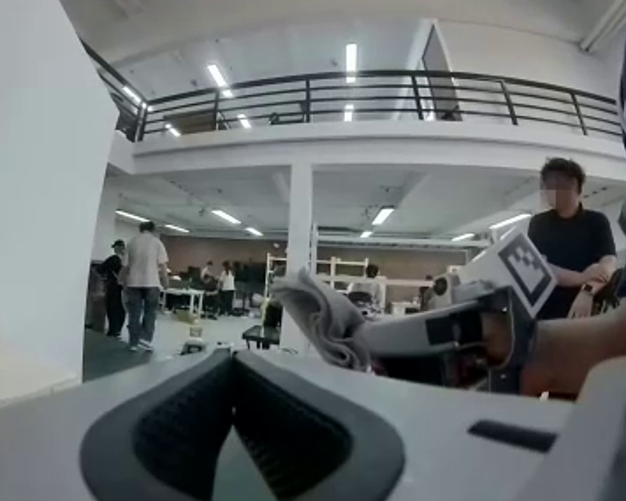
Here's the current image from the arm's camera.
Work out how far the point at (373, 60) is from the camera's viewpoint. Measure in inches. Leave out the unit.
167.7
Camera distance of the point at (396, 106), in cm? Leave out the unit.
311.1
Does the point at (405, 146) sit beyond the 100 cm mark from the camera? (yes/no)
yes
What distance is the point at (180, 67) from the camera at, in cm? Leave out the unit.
391.4
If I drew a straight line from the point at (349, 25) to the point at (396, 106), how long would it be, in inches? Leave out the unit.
74.7
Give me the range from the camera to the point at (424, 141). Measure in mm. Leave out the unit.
2758
